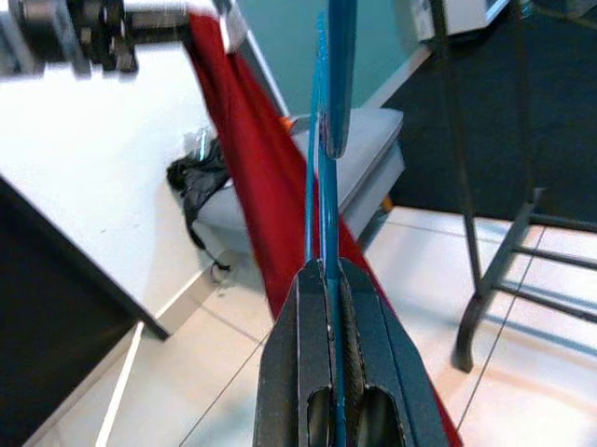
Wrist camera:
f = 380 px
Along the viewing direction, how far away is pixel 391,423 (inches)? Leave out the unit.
2.6
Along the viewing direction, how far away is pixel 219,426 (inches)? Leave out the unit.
36.6
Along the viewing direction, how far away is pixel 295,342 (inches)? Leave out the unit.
3.0
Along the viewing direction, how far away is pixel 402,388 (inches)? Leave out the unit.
2.7
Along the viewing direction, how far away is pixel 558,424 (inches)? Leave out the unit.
26.2
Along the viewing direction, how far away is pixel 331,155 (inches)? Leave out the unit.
3.3
